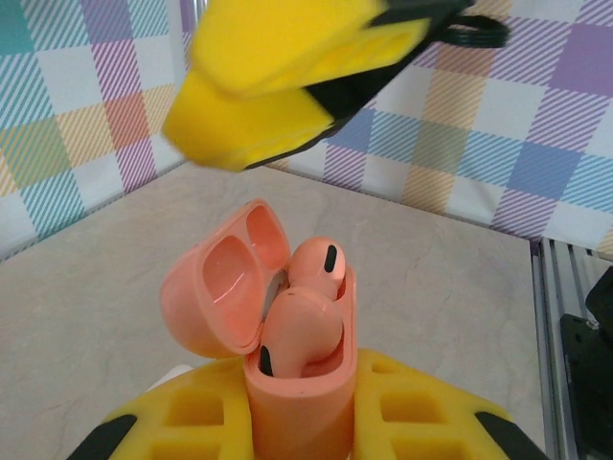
Operator: Checking: how far is the charging case at [299, 422] from the plaid wall at [536, 125] (millimetres)? Number only.
Robot: 700
Operator: please estimate depth for the charging case at [299, 422]
Measure in millimetres. Number only.
Robot: 63
Operator: Please report the distance between the lens and the spot at [210, 385]. Measure in millimetres. Number only.
Robot: 69
Operator: Which is at a greater distance from the camera, the plaid wall at [536, 125] or the spot at [238, 407]?
Robot: plaid wall at [536, 125]
